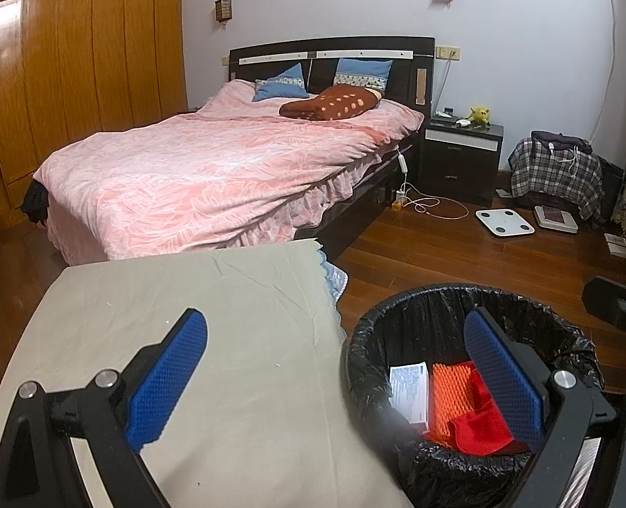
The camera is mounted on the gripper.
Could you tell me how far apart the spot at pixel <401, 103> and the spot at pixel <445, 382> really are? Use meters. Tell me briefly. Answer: Close to 2.04 m.
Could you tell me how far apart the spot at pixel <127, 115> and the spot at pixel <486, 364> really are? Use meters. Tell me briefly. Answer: Close to 3.68 m.
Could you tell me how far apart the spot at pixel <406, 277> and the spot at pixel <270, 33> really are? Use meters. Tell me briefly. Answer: Close to 2.44 m.
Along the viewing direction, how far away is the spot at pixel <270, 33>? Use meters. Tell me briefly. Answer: 2.38 m or so.
